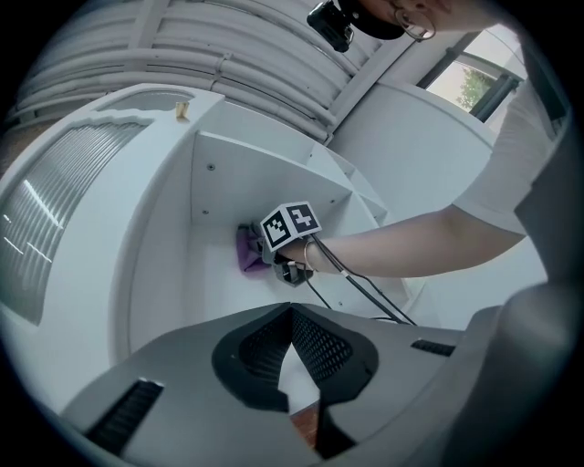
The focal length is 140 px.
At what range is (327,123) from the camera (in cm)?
101.3

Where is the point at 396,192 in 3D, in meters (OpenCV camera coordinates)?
(0.686, -0.270, 0.765)

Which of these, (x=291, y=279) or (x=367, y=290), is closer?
(x=291, y=279)

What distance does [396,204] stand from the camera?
76.5cm

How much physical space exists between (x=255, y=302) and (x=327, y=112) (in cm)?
135.1

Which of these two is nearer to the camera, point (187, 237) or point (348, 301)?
point (187, 237)

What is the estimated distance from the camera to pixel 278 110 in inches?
32.00

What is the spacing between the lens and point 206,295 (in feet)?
0.861

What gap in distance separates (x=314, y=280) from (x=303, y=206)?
28.0cm

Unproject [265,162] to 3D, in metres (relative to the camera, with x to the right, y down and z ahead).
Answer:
(-0.050, -0.134, 0.241)

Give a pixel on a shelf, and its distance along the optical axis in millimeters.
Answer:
(273,168), 255 millimeters

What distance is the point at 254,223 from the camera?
1.257ft

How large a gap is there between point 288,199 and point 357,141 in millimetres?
1142

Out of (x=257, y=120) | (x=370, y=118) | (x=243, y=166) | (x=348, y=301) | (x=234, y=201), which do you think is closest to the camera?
(x=243, y=166)

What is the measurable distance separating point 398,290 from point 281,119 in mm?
1268

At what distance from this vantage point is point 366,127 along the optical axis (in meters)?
0.939

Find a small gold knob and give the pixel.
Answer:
(182, 109)

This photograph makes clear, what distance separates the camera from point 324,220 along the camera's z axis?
454mm

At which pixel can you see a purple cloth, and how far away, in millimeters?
(248, 252), 344 millimeters

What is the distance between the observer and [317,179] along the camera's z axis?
1.011 feet

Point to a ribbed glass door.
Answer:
(55, 205)

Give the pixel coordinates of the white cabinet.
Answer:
(164, 273)
